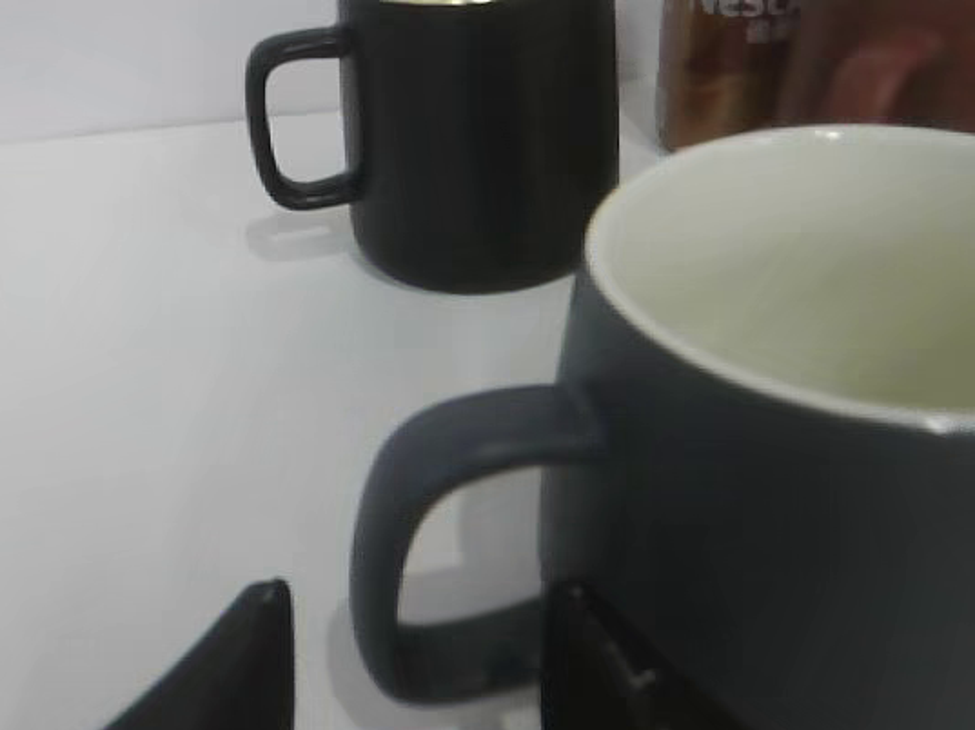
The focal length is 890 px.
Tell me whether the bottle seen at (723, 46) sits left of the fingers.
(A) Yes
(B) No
B
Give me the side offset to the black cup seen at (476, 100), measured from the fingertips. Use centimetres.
right: 1.9 centimetres
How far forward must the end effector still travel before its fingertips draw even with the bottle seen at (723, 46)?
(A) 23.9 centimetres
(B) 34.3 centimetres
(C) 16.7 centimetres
A
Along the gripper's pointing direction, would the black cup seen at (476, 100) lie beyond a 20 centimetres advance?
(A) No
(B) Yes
A
